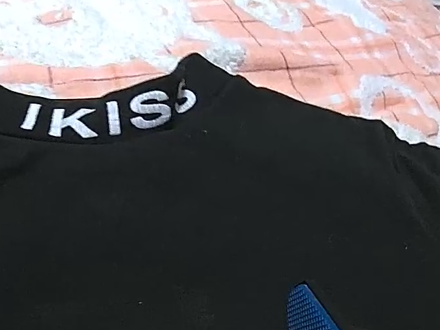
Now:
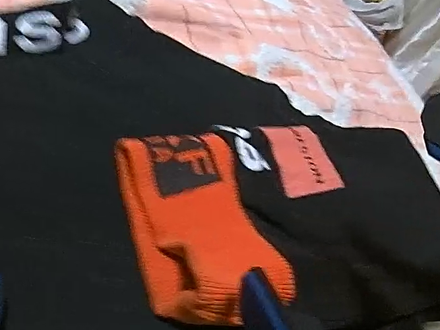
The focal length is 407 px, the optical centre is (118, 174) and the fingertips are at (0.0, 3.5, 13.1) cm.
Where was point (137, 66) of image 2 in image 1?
[247, 129]
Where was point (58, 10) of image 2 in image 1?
[166, 84]
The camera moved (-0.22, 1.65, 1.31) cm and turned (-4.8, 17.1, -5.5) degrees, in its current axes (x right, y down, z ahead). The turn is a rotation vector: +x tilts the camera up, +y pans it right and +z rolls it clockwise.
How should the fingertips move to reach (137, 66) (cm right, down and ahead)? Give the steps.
Match in image 1: (247, 129)
Lens distortion: small
Corrected for the turn = (247, 129) rotated by (4.8, -17.1, 5.5) degrees = (127, 103)
Disparity in y = 103 - 66 = 37 px
Pixels from centre = 103 - 174 = -71 px
Depth = (focal length * move down - pixels from centre * move ahead) / disparity = (407 * 1.65 - (-71) * 1.31) / 37 = (671.55 - (-93.01)) / 37 = 764.56 / 37 = 20.7 cm
Right of the camera = (x - centre x) * depth / focal length = (137 - 118) * 20.7 / 407 = 1.0 cm
Down from the camera = (y - centre y) * depth / focal length = (66 - 174) * 20.7 / 407 = -5.5 cm
Offset = (right, down, depth) - fingertips = (1.0, -5.5, 20.7) - (0.0, 3.5, 13.1) = (1.0, -9.0, 7.6) cm
Between the fingers? no
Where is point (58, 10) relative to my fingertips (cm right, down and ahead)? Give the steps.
Match in image 1: (166, 84)
Lens distortion: too large to triangulate
Depth ≈ 18.6 cm
Right of the camera ≈ -3.0 cm
Down from the camera ≈ -8.0 cm
Offset = (right, down, depth) - fingertips = (-3.0, -8.0, 18.6) - (0.0, 3.5, 13.1) = (-3.0, -11.5, 5.5) cm
Between the fingers? no
